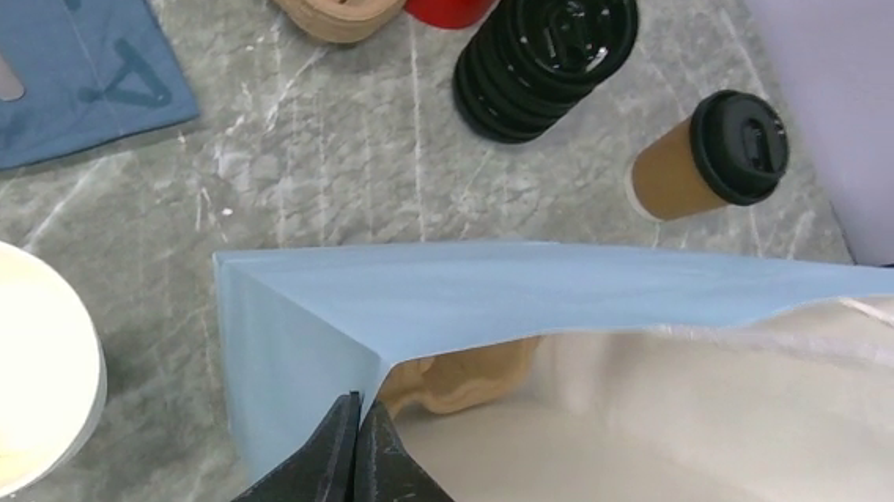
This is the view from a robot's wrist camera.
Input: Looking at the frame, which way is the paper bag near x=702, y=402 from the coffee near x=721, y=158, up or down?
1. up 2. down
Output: 2.
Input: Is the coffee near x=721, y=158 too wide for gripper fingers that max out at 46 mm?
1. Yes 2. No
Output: 1.
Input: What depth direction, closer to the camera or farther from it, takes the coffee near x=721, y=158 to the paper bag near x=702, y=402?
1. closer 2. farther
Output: 1.
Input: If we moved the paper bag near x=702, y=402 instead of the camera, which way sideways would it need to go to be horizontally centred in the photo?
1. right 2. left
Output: 2.
